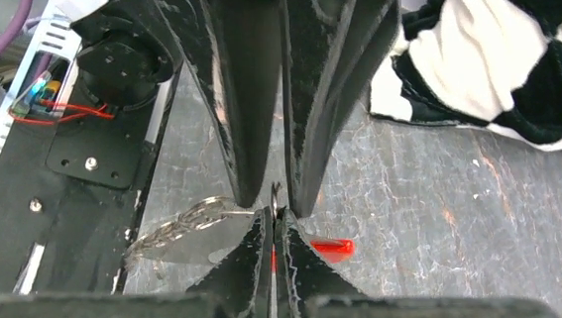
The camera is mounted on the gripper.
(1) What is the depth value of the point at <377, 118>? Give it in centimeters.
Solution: Its depth is about 50.7 cm.
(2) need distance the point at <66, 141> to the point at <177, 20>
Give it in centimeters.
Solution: About 28.4 cm, straight-line.
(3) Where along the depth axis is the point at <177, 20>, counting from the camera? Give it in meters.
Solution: I'd say 0.118 m.
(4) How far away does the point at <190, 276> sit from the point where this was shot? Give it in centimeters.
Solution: I'd say 36.5 cm.
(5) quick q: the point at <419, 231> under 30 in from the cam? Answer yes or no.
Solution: Yes.
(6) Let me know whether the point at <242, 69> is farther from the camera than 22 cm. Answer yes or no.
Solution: No.
